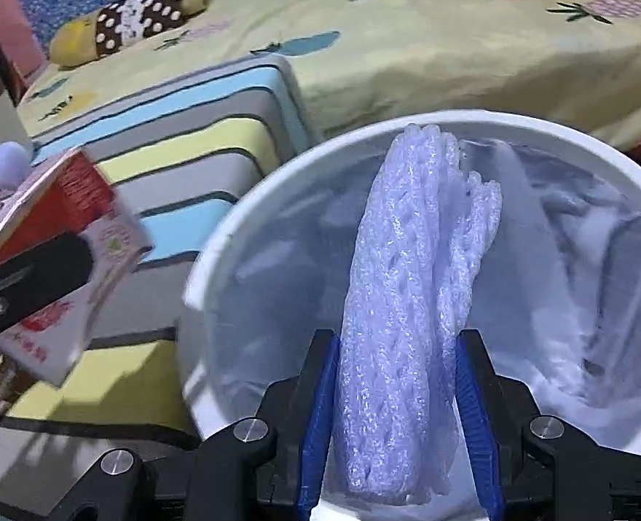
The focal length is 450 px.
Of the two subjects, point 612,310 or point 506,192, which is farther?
point 506,192

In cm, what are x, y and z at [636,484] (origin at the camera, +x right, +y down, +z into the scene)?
(5.3, 4.1, 5.7)

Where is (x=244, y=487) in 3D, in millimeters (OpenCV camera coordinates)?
(-14, 38, 68)

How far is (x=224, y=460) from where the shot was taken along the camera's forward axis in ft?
0.240

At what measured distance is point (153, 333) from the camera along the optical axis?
0.712 feet

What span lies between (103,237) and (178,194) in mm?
166

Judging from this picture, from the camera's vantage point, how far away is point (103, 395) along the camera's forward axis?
19.9 centimetres

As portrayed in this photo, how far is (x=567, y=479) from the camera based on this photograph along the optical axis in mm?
59

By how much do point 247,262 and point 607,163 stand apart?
204 millimetres

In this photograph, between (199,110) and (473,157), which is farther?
(199,110)

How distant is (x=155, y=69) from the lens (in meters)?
0.799

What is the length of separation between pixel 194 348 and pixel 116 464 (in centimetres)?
12.3

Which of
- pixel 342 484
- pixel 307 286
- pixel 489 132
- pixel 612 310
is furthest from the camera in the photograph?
pixel 307 286

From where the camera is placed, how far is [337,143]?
26.9 centimetres

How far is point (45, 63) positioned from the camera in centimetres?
137.7

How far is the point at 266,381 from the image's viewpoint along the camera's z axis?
8.92 inches

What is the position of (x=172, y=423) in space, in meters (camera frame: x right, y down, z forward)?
(-0.066, 0.071, 0.180)

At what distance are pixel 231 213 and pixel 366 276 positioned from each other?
149mm

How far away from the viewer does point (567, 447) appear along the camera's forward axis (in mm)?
67

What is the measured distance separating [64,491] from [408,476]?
172 mm

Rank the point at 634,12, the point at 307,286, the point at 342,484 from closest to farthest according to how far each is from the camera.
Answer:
the point at 342,484, the point at 307,286, the point at 634,12

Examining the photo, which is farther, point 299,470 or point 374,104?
point 374,104

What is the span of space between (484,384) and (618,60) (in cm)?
59.1
